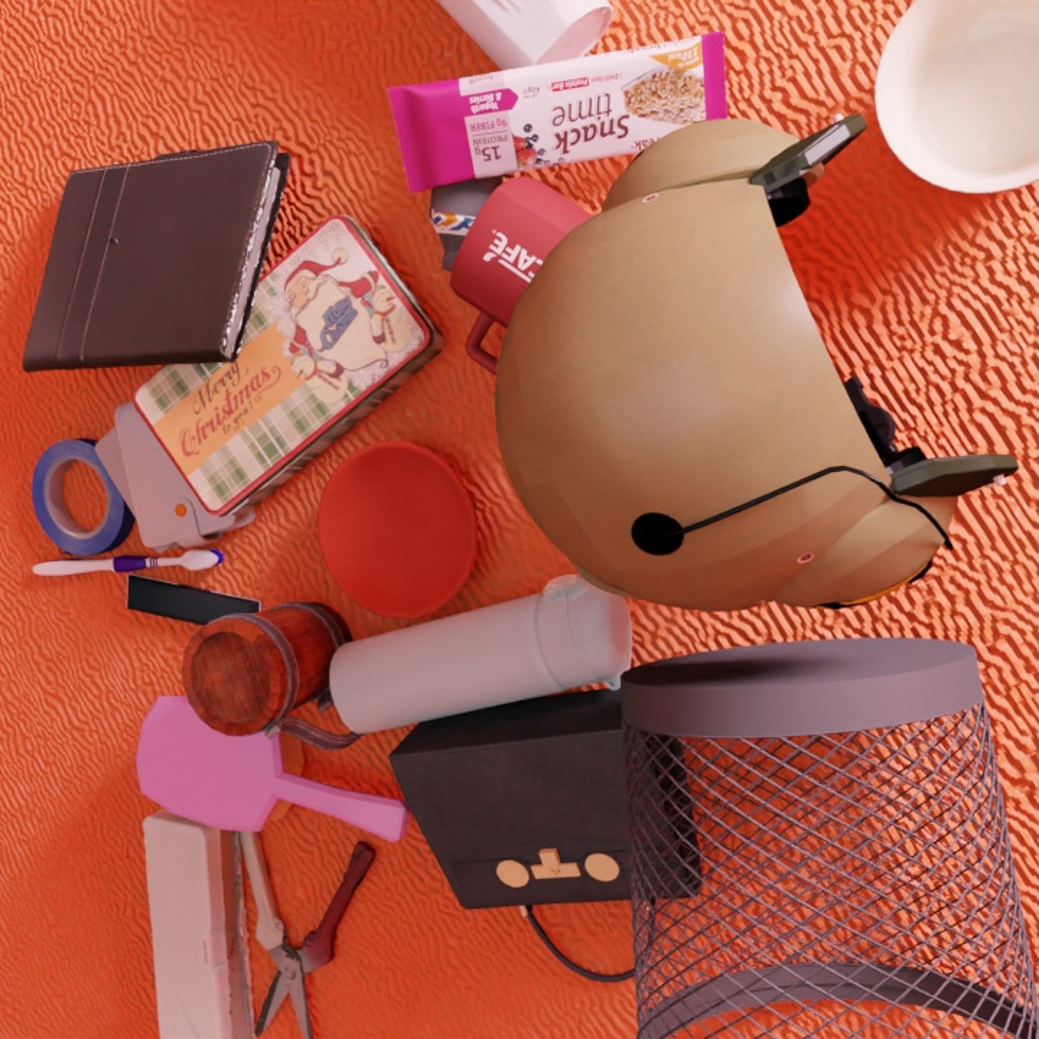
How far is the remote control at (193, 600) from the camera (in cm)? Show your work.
Opposite edges: (127, 583), (257, 611)
Real size across the view ≈ 10.3 cm
Size in pixels = √((257 − 127)² + (611 − 583)²) = 133 px
Focal length ≈ 1320 px
Depth = focal length × real size / size in pixels = 1320 × 10.3 / 133 = 102.2 cm
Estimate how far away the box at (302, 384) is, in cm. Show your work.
Opposite edges: (172, 461), (396, 272)
Real size across the view ≈ 20.2 cm
Size in pixels = √((396 − 172)² + (461 − 272)²) = 293 px
Depth = focal length × real size / size in pixels = 1320 × 20.2 / 293 = 91.0 cm
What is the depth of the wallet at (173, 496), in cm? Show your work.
Opposite edges: (117, 408), (247, 524)
Real size across the view ≈ 13.1 cm
Size in pixels = √((247 − 117)² + (524 − 408)²) = 174 px
Depth = focal length × real size / size in pixels = 1320 × 13.1 / 174 = 99.4 cm
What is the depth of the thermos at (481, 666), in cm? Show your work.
Opposite edges: (328, 683), (631, 620)
Real size across the view ≈ 20.5 cm
Size in pixels = √((631 − 328)² + (683 − 620)²) = 309 px
Depth = focal length × real size / size in pixels = 1320 × 20.5 / 309 = 87.6 cm
